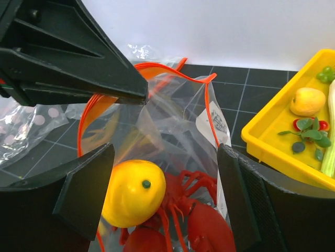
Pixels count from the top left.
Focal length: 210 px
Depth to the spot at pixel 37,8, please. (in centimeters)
12.2 centimeters

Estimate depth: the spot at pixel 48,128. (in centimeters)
53.4 centimeters

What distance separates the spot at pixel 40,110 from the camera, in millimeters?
526 millimeters

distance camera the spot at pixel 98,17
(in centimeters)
71.7 centimeters

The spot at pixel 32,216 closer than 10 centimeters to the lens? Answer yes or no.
yes

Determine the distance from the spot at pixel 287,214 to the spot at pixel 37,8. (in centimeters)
16.3 centimeters

